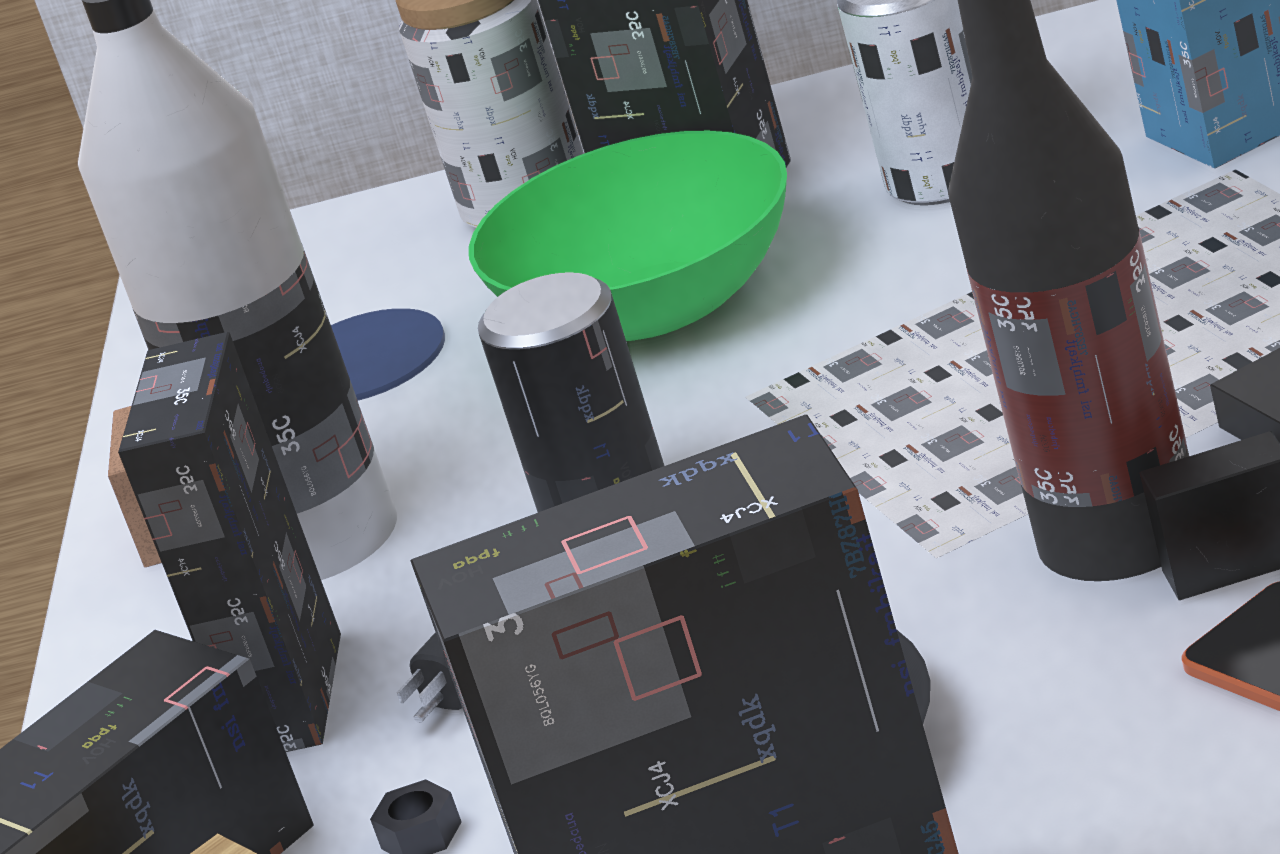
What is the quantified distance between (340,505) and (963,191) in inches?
15.80

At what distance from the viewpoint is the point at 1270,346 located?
1.715 meters

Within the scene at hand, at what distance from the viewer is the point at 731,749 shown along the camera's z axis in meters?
1.315

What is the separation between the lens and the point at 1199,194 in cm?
186.7

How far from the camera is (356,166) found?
7.256ft

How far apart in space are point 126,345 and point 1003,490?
61.4cm

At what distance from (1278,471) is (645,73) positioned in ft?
1.811

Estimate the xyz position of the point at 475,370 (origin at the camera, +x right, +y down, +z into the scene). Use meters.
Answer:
(-0.089, -0.030, 1.914)

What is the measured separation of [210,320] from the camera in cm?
169.2

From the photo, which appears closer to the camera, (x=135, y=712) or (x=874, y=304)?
(x=135, y=712)

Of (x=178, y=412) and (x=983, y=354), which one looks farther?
(x=983, y=354)

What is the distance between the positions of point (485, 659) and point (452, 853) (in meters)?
0.281

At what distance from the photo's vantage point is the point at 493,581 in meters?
1.291

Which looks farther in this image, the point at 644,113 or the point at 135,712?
the point at 644,113

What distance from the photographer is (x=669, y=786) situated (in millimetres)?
1315

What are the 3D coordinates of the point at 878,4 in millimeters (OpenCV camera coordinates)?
(126, -224, 1881)

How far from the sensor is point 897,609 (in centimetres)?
160.5
